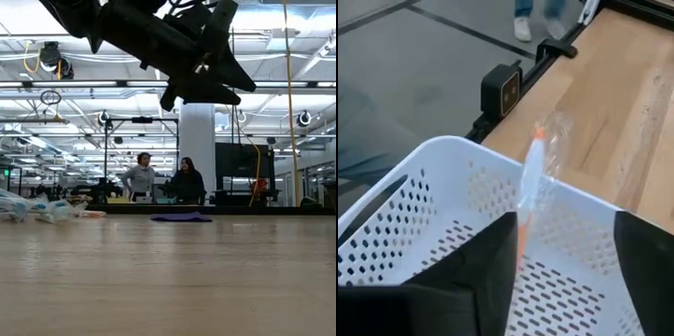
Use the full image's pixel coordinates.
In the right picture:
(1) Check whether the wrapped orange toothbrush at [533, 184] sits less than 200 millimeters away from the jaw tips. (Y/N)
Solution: Y
